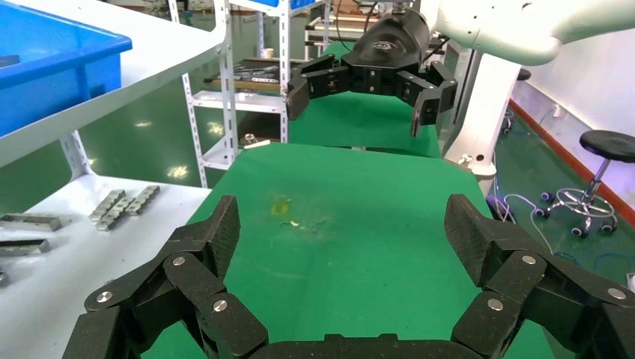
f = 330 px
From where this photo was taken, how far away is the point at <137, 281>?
9.9 centimetres.

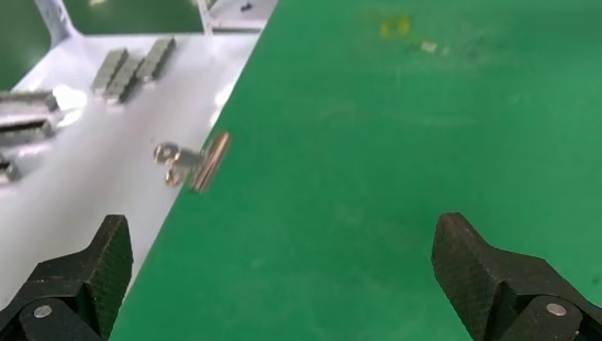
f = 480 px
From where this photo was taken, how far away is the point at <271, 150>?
44.1 centimetres.

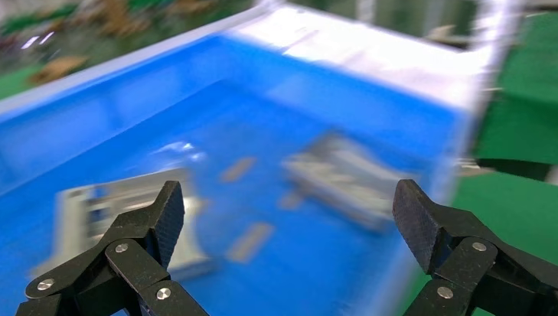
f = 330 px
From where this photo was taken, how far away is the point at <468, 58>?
63.2 centimetres.

